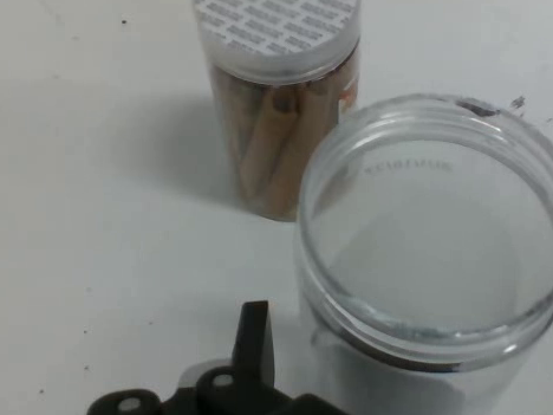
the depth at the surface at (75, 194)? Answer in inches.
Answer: The surface at (75, 194) sits about 14.8 in away.
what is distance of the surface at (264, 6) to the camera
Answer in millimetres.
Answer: I'd say 270 mm.
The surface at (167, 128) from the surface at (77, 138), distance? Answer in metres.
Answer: Roughly 0.048 m.
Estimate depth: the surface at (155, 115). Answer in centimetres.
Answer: 40.0 cm.
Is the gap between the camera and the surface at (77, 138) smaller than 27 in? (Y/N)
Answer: Y
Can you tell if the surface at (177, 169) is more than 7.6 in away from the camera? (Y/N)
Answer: Y
